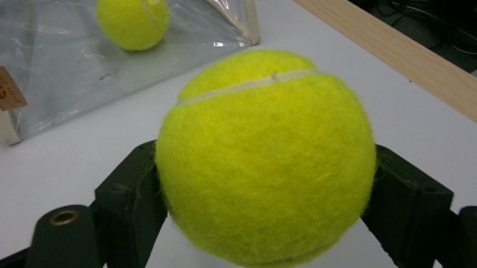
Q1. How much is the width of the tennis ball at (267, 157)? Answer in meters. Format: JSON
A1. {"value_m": 0.056}

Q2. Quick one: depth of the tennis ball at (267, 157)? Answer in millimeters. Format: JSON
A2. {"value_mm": 63}

